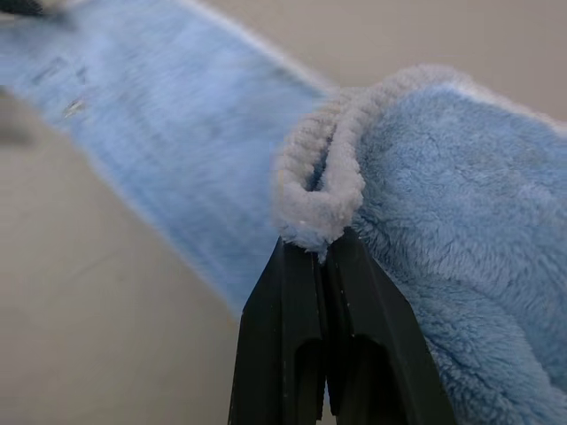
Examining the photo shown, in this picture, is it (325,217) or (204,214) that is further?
(204,214)

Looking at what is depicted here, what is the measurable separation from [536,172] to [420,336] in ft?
0.23

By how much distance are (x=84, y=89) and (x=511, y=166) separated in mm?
204

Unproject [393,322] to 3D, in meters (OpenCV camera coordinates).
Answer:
(0.020, 0.020, 0.062)

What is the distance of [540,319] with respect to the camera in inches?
3.33

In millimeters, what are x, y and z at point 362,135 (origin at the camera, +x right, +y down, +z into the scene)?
(23, -22, 97)

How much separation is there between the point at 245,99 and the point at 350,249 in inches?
5.18

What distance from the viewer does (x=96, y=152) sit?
0.17 m

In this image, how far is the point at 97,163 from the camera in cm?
17.4

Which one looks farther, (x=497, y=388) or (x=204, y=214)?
(x=204, y=214)

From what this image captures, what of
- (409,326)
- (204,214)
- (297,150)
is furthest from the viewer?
(204,214)

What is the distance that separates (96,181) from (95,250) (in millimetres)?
38

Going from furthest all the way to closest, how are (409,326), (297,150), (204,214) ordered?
(204,214) → (297,150) → (409,326)

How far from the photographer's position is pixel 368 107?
0.10 meters

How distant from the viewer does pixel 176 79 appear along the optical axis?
18.8 centimetres

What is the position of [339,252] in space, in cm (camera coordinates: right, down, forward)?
(1.2, 0.8, 7.0)

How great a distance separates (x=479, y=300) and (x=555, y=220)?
3.1 centimetres

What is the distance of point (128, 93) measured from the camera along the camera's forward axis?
18.3 centimetres

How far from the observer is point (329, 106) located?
9.7 cm

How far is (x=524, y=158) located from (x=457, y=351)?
0.202 feet

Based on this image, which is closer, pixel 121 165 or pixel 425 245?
pixel 425 245

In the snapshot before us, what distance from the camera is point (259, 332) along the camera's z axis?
6.2 cm

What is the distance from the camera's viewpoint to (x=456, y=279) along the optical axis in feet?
0.29
